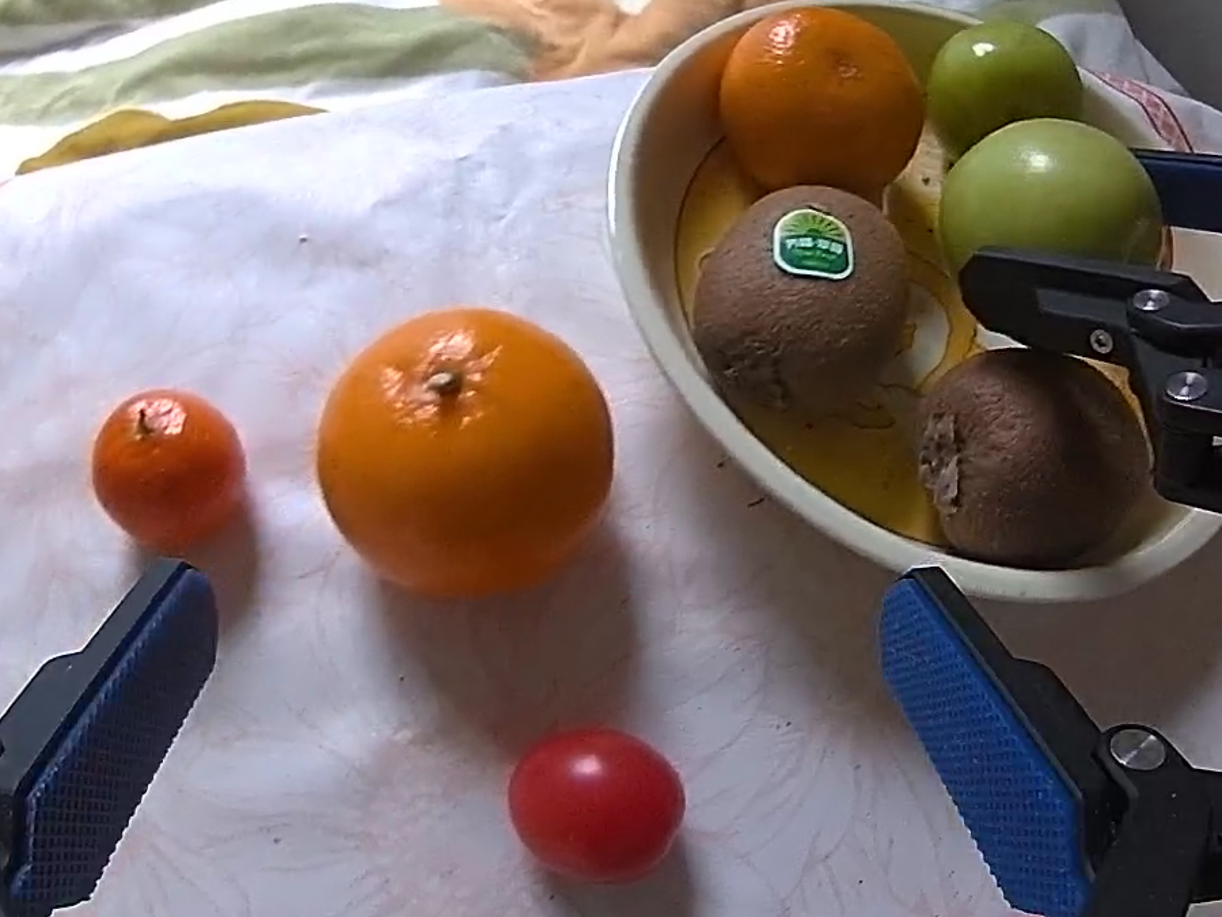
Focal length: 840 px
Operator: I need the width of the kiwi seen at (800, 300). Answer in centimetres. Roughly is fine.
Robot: 5 cm
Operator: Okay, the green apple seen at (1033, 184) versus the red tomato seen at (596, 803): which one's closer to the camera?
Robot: The red tomato
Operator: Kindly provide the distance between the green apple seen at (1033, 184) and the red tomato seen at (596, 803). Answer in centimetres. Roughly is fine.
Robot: 15 cm
